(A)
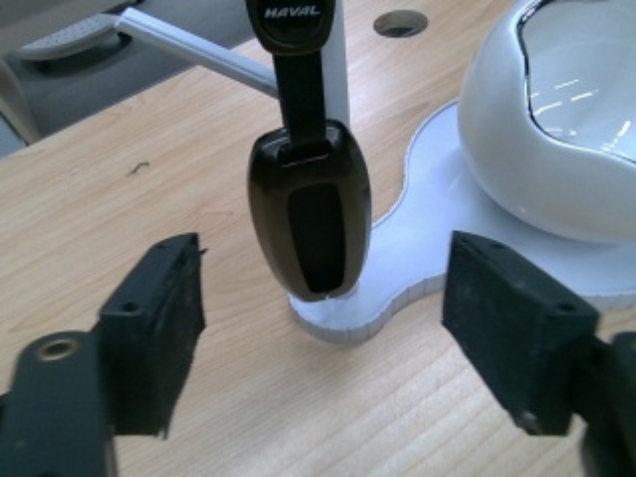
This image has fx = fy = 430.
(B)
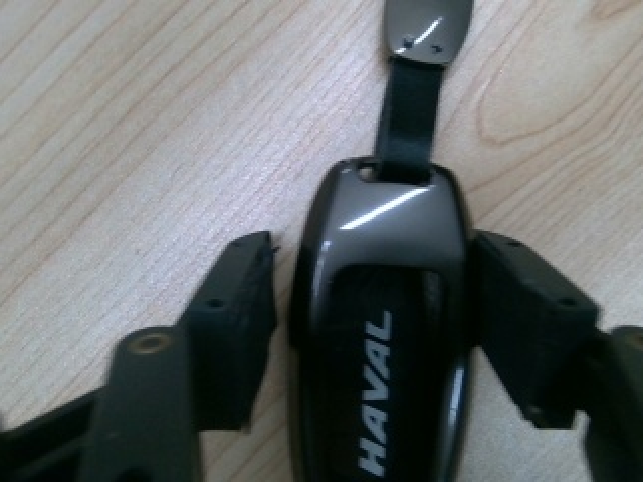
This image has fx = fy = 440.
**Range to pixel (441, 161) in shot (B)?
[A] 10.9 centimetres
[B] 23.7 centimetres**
A

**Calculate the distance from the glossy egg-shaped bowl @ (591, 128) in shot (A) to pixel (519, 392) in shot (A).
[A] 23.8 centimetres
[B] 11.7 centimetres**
A

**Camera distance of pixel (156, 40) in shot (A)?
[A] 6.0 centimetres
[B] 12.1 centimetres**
B

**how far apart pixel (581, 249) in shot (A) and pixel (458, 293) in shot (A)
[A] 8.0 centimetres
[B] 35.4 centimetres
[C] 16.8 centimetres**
C

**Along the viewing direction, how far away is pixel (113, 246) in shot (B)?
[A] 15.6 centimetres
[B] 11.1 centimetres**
B

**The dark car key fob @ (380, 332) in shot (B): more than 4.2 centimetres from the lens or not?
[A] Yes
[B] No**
A

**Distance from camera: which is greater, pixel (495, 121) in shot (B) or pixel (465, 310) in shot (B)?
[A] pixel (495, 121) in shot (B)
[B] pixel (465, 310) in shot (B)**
A

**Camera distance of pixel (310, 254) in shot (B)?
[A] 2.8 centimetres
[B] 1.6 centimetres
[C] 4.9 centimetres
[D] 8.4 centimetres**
D

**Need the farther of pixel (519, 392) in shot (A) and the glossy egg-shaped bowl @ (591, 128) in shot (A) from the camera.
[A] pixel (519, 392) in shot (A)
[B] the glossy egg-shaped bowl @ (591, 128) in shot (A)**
B

